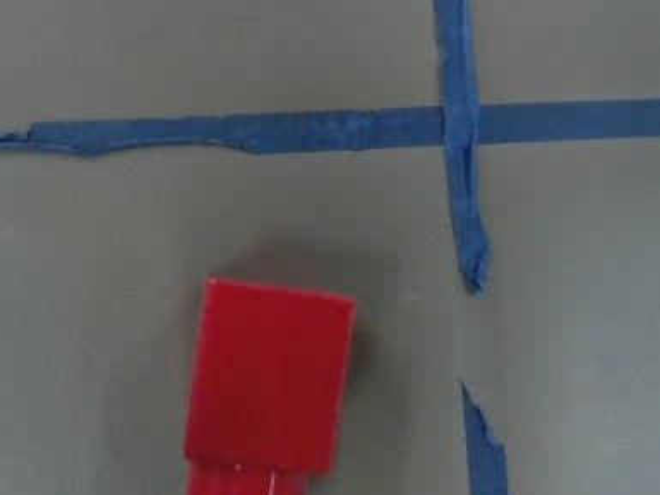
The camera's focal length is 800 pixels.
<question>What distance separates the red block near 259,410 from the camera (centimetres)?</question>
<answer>16.2 cm.</answer>
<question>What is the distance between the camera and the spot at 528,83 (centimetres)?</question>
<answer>20.8 cm.</answer>
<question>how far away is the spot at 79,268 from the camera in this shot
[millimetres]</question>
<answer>187 mm.</answer>
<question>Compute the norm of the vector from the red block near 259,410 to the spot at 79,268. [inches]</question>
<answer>2.3 in.</answer>
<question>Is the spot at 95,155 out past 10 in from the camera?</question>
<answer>No.</answer>
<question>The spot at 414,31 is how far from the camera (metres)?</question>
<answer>0.203 m.</answer>
